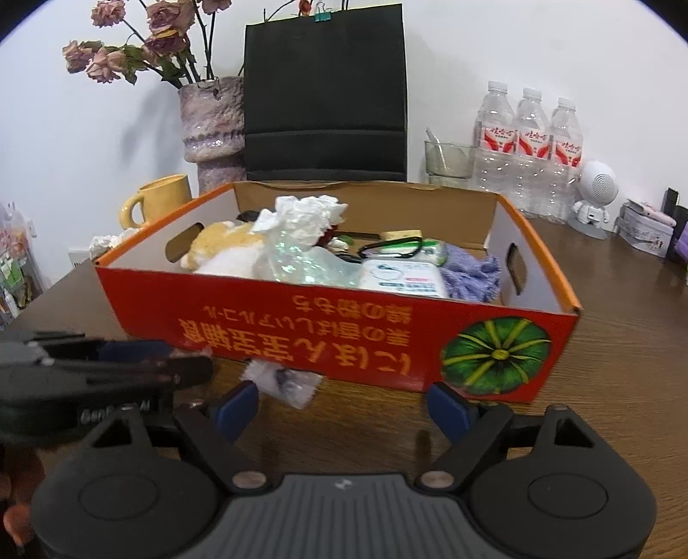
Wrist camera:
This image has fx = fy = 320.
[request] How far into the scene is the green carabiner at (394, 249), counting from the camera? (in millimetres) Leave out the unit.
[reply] 250
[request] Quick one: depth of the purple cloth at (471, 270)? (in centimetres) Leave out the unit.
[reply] 23.4
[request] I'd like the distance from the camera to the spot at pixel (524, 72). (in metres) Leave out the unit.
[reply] 0.364
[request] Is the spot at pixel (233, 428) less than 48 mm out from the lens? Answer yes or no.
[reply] No
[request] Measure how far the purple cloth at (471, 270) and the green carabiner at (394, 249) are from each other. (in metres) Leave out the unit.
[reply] 0.063
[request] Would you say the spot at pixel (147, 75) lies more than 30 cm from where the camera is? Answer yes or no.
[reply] Yes
